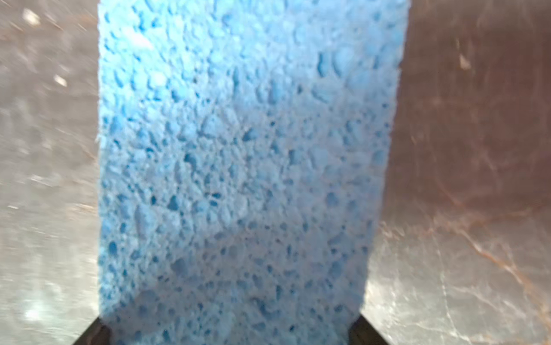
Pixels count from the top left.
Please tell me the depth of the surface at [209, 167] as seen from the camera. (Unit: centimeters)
7 cm.
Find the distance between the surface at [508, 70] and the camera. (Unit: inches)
7 in.
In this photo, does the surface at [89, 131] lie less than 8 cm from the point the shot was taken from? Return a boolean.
False
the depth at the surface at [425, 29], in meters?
0.17 m.
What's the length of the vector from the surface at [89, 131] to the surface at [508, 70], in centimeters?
24 cm.
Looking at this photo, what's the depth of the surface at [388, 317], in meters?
0.18 m.
